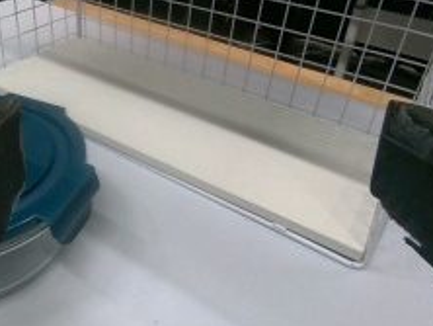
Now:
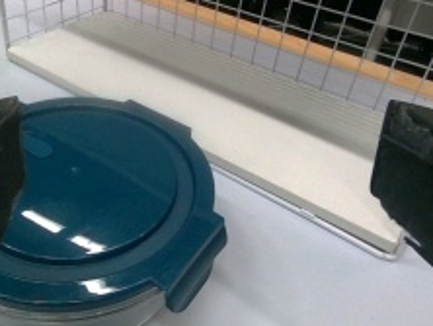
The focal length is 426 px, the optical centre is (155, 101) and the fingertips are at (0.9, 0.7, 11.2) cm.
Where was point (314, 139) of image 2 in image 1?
[285, 155]
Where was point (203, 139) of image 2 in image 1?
[176, 158]
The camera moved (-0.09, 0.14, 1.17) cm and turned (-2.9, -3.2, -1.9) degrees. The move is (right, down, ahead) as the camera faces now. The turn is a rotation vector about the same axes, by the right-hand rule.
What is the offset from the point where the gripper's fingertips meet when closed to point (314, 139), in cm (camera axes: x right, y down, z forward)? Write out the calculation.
Match in image 1: (285, 155)
Lens distortion: small
With the camera's turn undone = (285, 155) rotated by (2.9, 3.2, 1.9) degrees = (309, 139)
Disparity in x = 309 - 314 = -5 px, too small to triangulate
Estimated depth ≈ 35.0 cm
Right of the camera ≈ 13.2 cm
Down from the camera ≈ 3.2 cm
Offset = (right, down, depth) - fingertips = (13.2, 3.2, 35.0) - (0.9, 0.7, 11.2) = (12.3, 2.5, 23.8) cm
Between the fingers? no
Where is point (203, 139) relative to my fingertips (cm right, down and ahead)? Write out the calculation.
Match in image 1: (176, 158)
Lens distortion: small
With the camera's turn undone = (176, 158) rotated by (2.9, 3.2, 1.9) degrees = (198, 137)
Disparity in x = 198 - 203 = -5 px, too small to triangulate
Estimated depth ≈ 34.2 cm
Right of the camera = (x - centre x) * depth / focal length = (203 - 155) * 34.2 / 426 = 3.9 cm
Down from the camera = (y - centre y) * depth / focal length = (139 - 101) * 34.2 / 426 = 3.1 cm
Offset = (right, down, depth) - fingertips = (3.9, 3.1, 34.2) - (0.9, 0.7, 11.2) = (3.0, 2.4, 23.0) cm
Between the fingers? no
